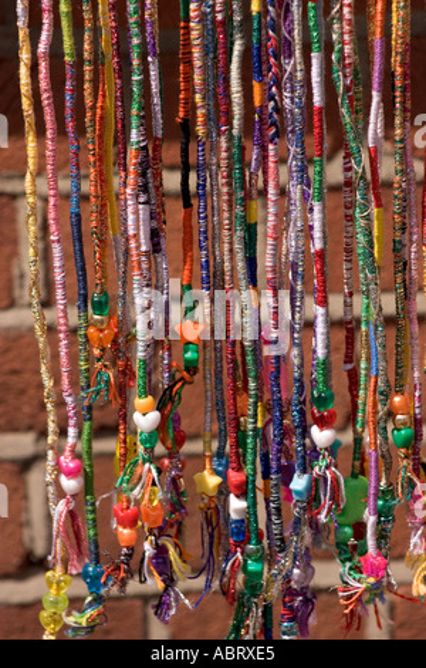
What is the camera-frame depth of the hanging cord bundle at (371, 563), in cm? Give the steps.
Edges: (351, 0), (359, 612)
Real size parallel to the image plane ≈ 28.7 cm
Size in pixels = √((359 - 351)² + (612 - 0)²) = 612 px
Focal length ≈ 2200 px
Depth = focal length · real size / size in pixels = 2200 · 28.7 / 612 = 103.2 cm
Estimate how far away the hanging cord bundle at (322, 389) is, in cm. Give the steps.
Edges: (322, 0), (325, 524)
Real size parallel to the image plane ≈ 24.6 cm
Size in pixels = √((325 - 322)² + (524 - 0)²) = 524 px
Depth = focal length · real size / size in pixels = 2200 · 24.6 / 524 = 103.3 cm
